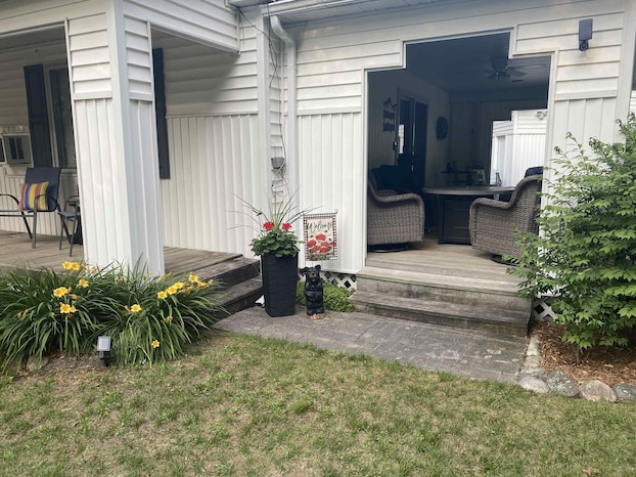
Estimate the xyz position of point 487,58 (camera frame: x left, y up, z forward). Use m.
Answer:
(-2.45, 2.60, 7.02)

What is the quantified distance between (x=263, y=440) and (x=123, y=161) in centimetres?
237

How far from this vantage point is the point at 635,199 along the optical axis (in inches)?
117

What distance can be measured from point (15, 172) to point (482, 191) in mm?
5962

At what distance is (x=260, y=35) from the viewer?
4.75 m

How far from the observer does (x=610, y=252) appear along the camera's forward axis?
10.1 feet

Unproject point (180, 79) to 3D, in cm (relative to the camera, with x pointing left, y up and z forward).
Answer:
(149, 173, 528)

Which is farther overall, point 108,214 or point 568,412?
point 108,214

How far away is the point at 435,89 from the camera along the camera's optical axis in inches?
357

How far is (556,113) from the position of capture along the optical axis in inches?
152

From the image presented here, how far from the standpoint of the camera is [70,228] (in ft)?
19.8

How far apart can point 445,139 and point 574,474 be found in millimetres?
8718

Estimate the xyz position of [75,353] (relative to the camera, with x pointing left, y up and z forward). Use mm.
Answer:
(1680, -796, 3368)

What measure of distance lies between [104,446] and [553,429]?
2333mm

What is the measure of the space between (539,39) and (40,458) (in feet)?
14.5

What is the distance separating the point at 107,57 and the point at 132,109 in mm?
400

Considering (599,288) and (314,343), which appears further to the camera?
(314,343)

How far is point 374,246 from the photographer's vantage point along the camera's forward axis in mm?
5531

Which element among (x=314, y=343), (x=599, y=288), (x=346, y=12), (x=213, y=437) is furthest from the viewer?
(x=346, y=12)

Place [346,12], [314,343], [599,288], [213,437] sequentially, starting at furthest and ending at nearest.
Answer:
[346,12], [314,343], [599,288], [213,437]

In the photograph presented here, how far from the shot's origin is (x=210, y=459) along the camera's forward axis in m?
2.38

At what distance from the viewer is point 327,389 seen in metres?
3.02

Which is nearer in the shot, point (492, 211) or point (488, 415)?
point (488, 415)
